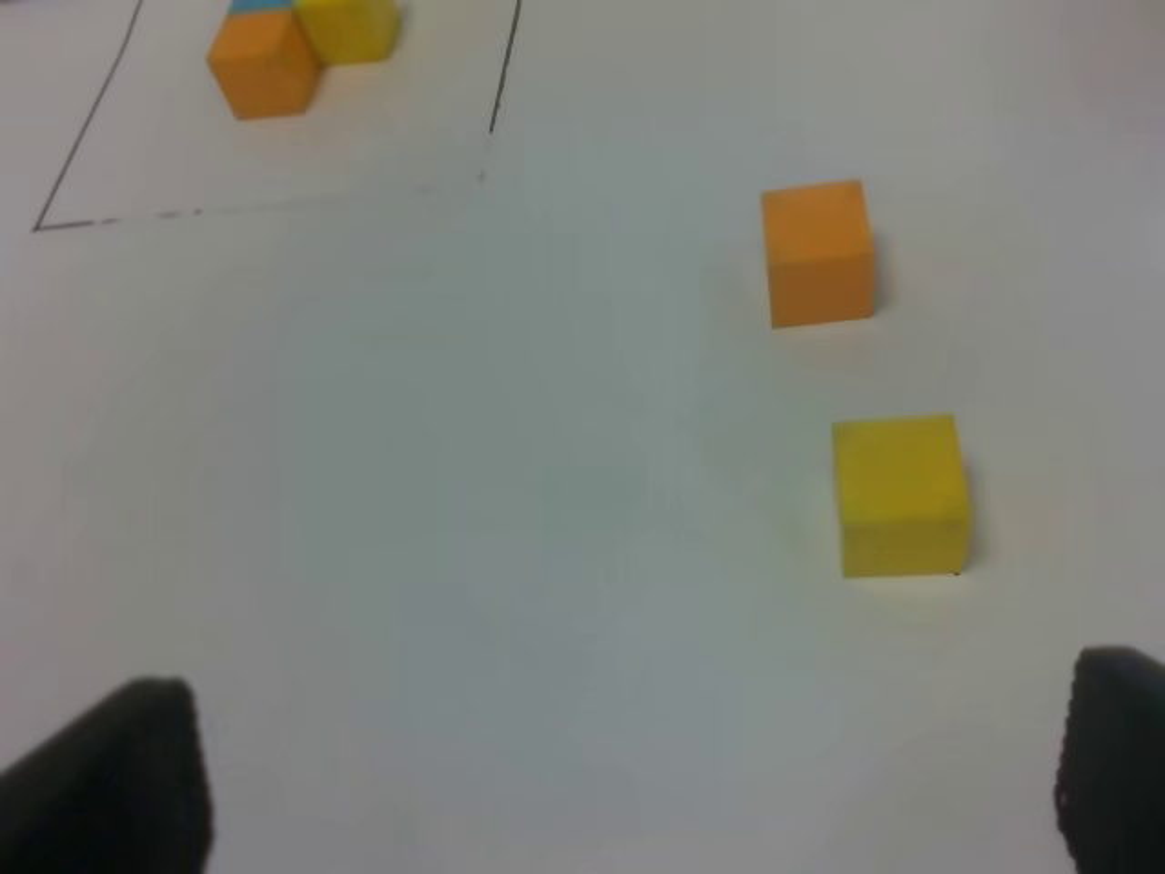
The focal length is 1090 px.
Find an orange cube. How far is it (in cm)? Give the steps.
Pixel: (816, 250)
Opposite edges: (813, 183), (826, 323)
Size in the image = sqrt((826 - 813)^2 + (323 - 183)^2) = 141 px
Actual size: about 5.7 cm
Distance = focal length * actual size / size in the image = 1090 * 5.7 / 141 = 44.1 cm
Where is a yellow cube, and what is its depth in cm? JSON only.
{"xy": [900, 494], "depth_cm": 35.8}
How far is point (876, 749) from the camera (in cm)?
34.7
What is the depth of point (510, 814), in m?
0.357
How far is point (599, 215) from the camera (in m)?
0.522
